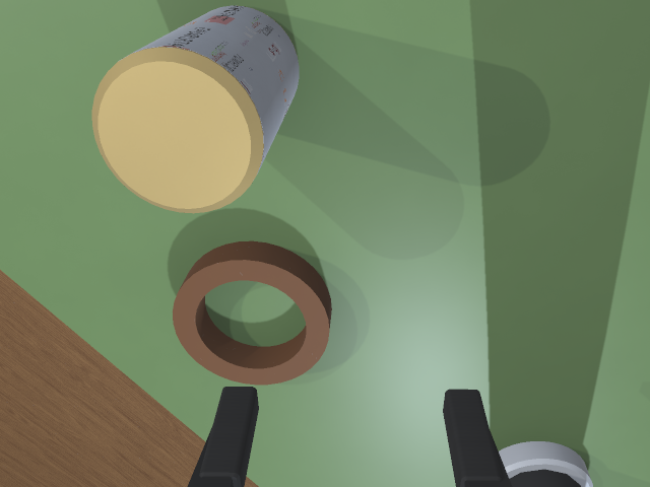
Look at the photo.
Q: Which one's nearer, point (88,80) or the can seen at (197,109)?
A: the can seen at (197,109)
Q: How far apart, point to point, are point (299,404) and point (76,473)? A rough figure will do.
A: roughly 1341 millimetres
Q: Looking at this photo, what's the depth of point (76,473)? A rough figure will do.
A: roughly 1516 millimetres
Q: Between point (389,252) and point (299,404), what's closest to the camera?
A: point (389,252)
